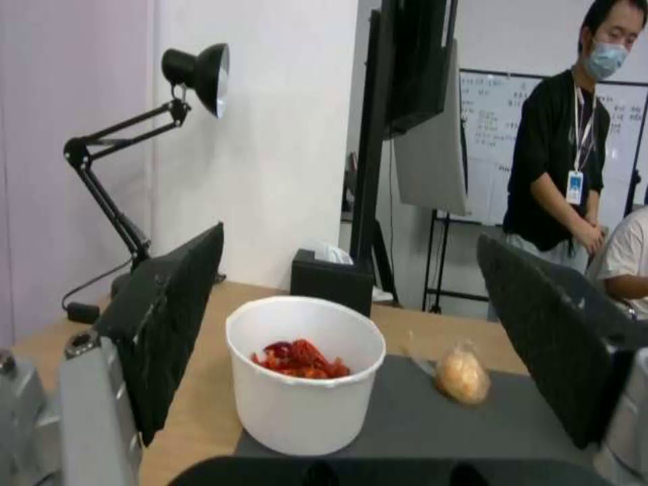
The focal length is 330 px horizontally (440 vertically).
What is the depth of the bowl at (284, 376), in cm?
42.6
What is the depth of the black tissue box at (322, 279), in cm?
78.1
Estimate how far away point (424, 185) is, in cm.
197.1
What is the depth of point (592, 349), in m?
0.076
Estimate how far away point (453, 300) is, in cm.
293.5
